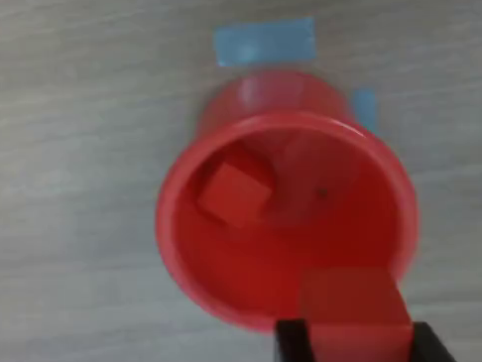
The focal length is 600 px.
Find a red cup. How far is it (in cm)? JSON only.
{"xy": [282, 190], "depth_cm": 28.7}
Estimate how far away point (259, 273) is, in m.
0.26
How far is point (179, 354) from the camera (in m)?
0.34
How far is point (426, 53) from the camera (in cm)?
26.7
